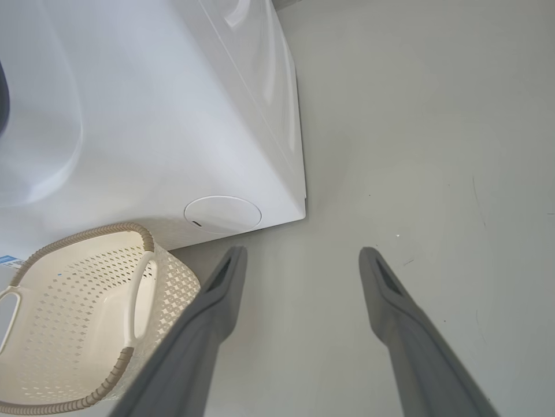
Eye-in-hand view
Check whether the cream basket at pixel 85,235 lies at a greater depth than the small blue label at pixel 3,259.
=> Nope
